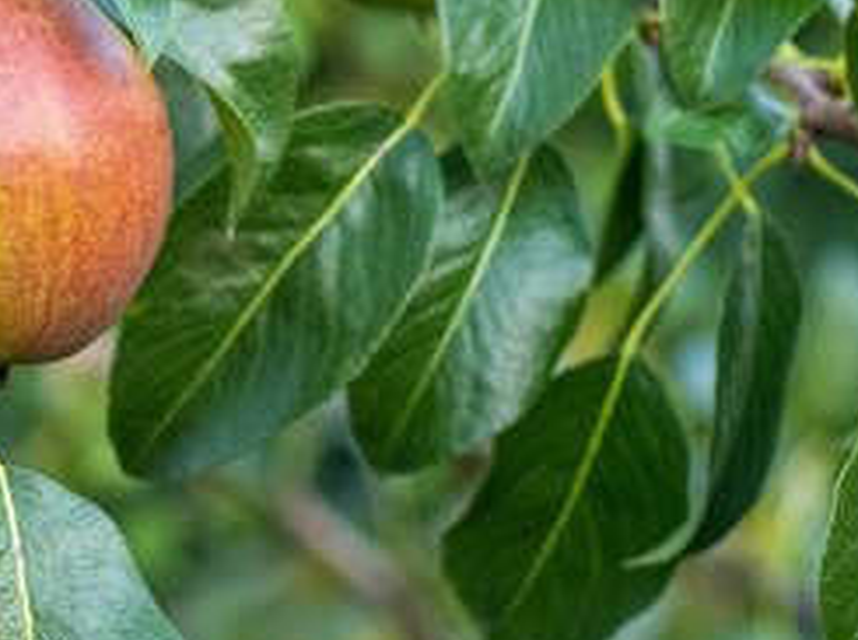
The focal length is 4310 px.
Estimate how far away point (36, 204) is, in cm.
72.1
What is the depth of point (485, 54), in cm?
85.2
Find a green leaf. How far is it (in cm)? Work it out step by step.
Location: (274, 292)
Edge pixels: (124, 463), (414, 131)
Apparent size = sqrt((414 - 124)**2 + (463 - 131)**2) = 441 px
Physical size ~ 8.9 cm
Distance = focal length * physical size / apparent size = 4310 * 8.9 / 441 = 87.0 cm
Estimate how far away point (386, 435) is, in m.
0.89
